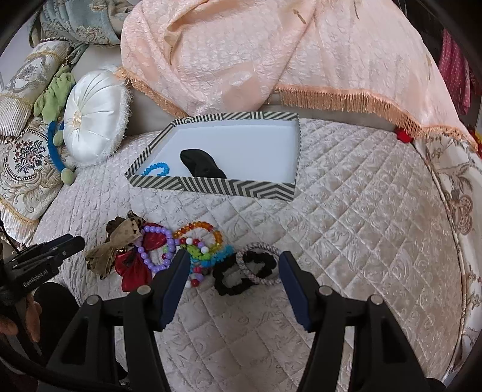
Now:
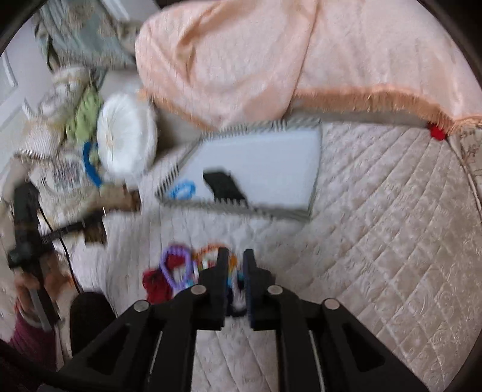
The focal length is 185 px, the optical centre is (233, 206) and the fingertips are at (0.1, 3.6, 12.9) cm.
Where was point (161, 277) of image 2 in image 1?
[136, 259]
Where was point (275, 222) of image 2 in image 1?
[258, 199]
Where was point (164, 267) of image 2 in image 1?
[141, 248]
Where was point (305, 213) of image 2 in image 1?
[290, 191]
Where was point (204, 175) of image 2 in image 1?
[183, 153]
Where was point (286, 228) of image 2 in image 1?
[270, 205]
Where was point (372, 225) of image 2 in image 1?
[350, 204]
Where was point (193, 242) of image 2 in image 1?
[170, 222]
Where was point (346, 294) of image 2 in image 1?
[336, 262]
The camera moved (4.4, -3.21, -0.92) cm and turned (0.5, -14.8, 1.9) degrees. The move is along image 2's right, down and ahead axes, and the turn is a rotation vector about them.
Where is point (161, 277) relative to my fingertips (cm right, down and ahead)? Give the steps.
Match in image 1: (136, 259)
Lens distortion: large, but it has little effect on this depth
With the camera's turn undone = (136, 259) rotated by (-0.5, 14.8, -1.9) degrees = (192, 258)
Parallax in x = 192 - 161 = 31 px
Pixels from centre = 192 - 233 = -41 px
Depth = (focal length × move right - pixels from centre × move ahead) / parallax = (185 × 4.4 - (-41) × (-0.92)) / 31 = (814 - 37.72) / 31 = 776.28 / 31 = 25.0 cm
Right of the camera ≈ -10.9 cm
Down from the camera ≈ 10.7 cm
From the fingertips = (right, down, depth) - fingertips = (-10.9, 10.7, 25.0) - (0.1, 3.6, 12.9) = (-11.0, 7.1, 12.1) cm
Between the fingers? no
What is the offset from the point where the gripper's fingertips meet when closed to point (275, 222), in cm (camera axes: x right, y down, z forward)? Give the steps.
Match in image 1: (258, 199)
Lens distortion: small
With the camera's turn undone = (258, 199) rotated by (-0.5, 14.8, -1.9) degrees = (309, 198)
Parallax in x = 309 - 275 = 34 px
Pixels from centre = 309 - 233 = 76 px
Depth = (focal length × move right - pixels from centre × move ahead) / parallax = (185 × 4.4 - 76 × (-0.92)) / 34 = (814 - (-69.92)) / 34 = 883.92 / 34 = 26.0 cm
Right of the camera ≈ 6.1 cm
Down from the camera ≈ 2.3 cm
From the fingertips = (right, down, depth) - fingertips = (6.1, 2.3, 26.0) - (0.1, 3.6, 12.9) = (6.0, -1.3, 13.1) cm
Between the fingers? no
